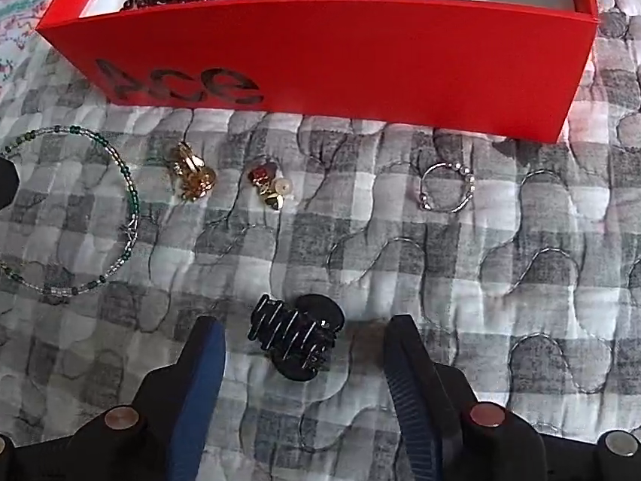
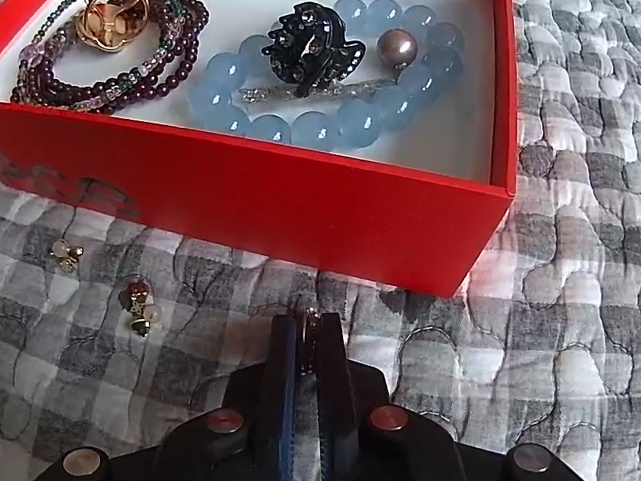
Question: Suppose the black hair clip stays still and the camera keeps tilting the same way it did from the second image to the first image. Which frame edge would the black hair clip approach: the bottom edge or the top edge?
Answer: the bottom edge

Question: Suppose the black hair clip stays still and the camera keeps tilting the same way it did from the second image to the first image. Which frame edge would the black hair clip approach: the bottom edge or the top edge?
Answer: the bottom edge

